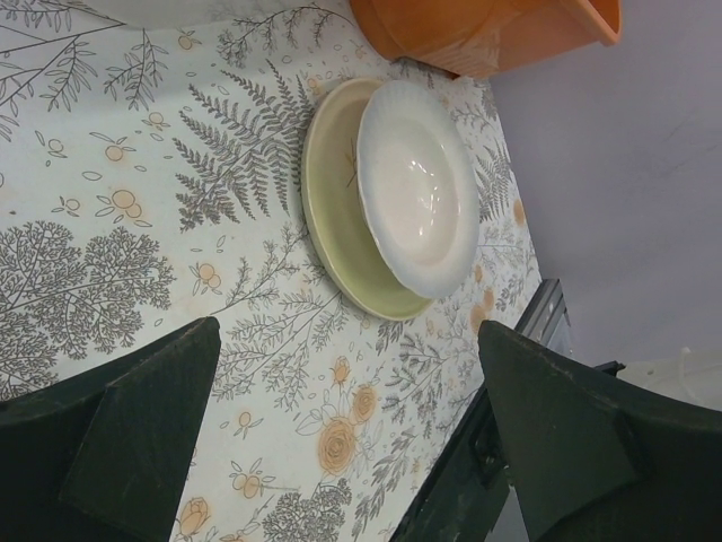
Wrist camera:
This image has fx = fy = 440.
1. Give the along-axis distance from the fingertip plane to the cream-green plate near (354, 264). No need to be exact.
Something like 147 millimeters.
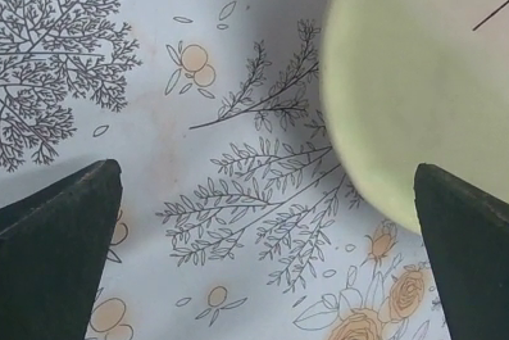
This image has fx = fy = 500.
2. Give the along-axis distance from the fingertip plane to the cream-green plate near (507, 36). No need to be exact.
Something like 44 millimeters.
